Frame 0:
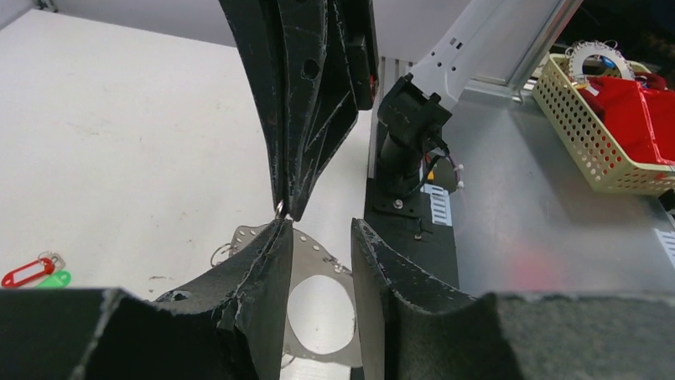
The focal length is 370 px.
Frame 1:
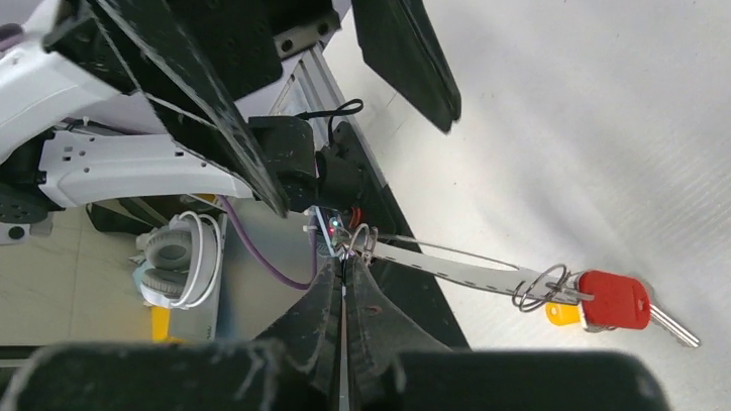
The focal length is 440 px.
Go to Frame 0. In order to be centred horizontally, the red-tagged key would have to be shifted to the right.
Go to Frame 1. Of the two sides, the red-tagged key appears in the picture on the right.
